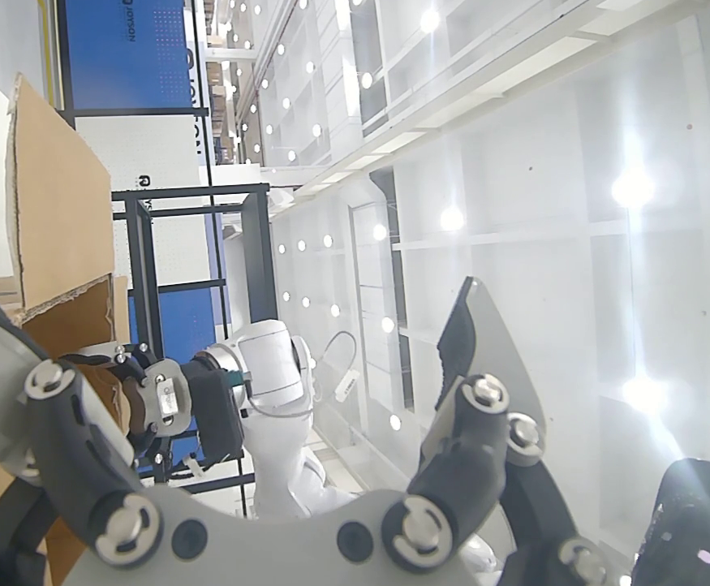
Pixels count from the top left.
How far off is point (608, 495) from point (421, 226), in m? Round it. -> The distance is about 2.7 meters.
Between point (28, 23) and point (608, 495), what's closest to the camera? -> Looks like point (28, 23).
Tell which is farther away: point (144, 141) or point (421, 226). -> It would be point (421, 226).
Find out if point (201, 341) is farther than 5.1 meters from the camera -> no
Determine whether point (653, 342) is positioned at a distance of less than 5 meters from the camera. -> yes
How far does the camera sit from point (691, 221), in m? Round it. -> I'd estimate 2.2 meters.
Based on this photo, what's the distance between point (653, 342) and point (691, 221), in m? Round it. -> Best guess: 0.7 meters.
